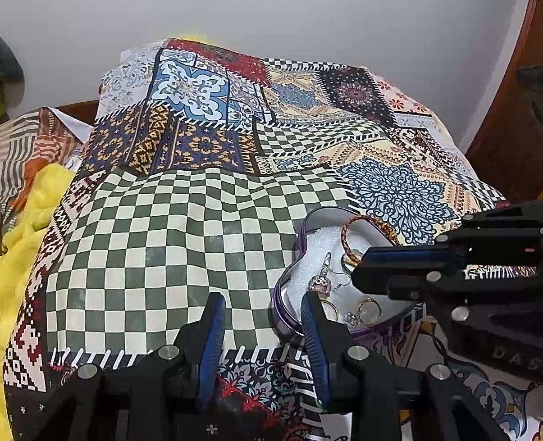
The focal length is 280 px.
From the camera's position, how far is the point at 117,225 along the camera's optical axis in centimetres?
18.8

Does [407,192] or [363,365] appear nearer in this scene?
[363,365]

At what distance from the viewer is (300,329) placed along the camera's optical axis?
0.487 feet

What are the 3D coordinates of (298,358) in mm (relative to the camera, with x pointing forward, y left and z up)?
(161, -18, -88)

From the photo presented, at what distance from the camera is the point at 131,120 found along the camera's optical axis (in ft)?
1.077

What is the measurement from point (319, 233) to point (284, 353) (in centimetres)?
8.9

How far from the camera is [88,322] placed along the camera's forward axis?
0.144 meters

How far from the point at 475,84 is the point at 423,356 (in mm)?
2158

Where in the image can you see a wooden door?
(521,129)

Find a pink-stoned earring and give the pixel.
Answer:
(320, 285)

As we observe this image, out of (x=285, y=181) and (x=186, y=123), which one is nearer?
(x=285, y=181)

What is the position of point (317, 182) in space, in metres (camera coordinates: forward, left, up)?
(0.268, -0.045, 0.037)

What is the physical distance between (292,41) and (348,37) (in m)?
0.297

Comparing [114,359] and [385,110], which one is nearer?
[114,359]

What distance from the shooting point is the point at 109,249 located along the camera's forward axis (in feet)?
0.565

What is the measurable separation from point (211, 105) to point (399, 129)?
42.2 cm

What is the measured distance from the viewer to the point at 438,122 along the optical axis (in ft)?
1.969

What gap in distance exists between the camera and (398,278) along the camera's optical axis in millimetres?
121

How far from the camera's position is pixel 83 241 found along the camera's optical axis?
17.5 centimetres
